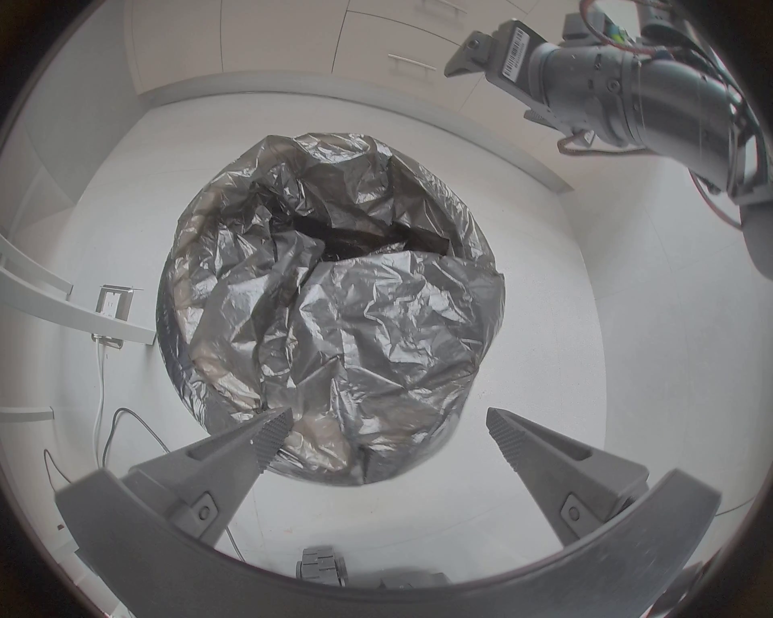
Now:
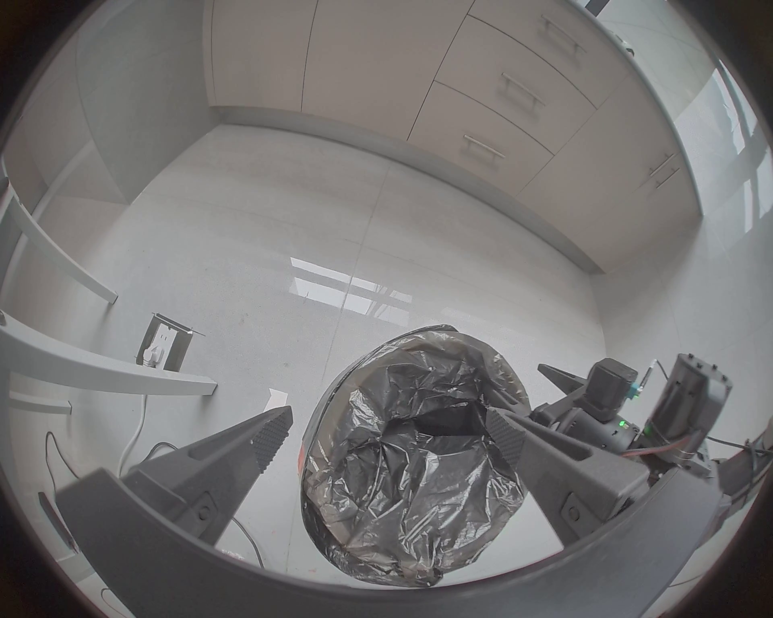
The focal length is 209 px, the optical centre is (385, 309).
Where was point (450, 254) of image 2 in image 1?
hidden
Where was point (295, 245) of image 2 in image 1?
hidden
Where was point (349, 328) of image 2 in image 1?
hidden
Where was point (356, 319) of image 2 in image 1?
hidden
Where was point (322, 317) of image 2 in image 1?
hidden
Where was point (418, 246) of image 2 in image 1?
hidden
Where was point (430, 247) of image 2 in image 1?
hidden
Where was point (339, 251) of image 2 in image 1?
hidden
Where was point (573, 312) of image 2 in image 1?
[543, 225]
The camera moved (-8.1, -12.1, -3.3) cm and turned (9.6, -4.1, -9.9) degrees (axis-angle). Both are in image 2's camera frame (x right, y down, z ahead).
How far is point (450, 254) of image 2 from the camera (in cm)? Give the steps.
Match in image 1: hidden, so can't triangulate
Depth ≈ 58.8 cm
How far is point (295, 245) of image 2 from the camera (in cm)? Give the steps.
Match in image 1: hidden, so can't triangulate
Depth ≈ 45.2 cm
